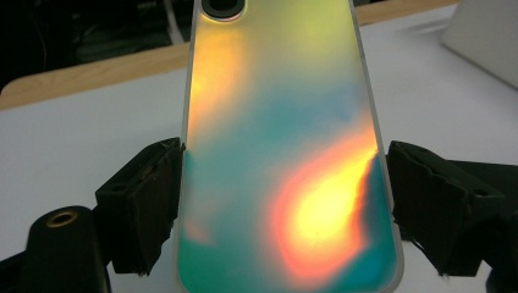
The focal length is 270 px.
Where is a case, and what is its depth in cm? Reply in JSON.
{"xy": [281, 141], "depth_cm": 9.1}
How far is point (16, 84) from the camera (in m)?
0.34
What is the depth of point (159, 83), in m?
0.32
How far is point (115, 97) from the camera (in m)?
0.30
